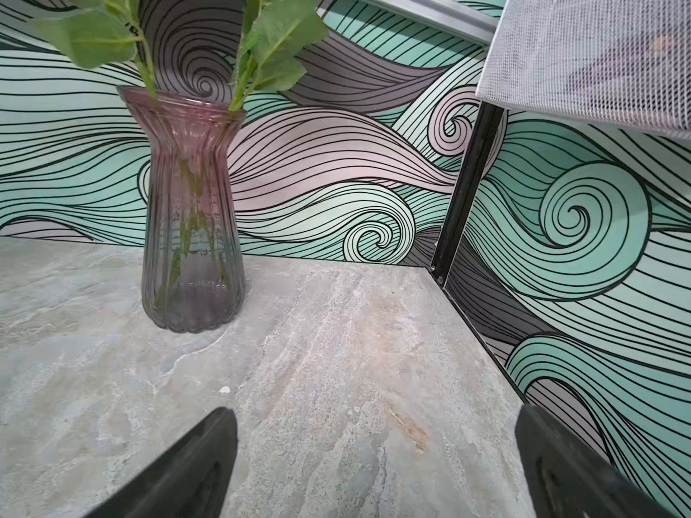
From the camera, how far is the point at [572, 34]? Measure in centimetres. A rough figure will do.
25 centimetres
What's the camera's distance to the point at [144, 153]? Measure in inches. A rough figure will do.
18 inches
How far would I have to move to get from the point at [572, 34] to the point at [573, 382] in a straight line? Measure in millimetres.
336 millimetres
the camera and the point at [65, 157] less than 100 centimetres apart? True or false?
true
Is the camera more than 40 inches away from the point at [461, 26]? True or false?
false
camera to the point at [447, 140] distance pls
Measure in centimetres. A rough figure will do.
51 centimetres
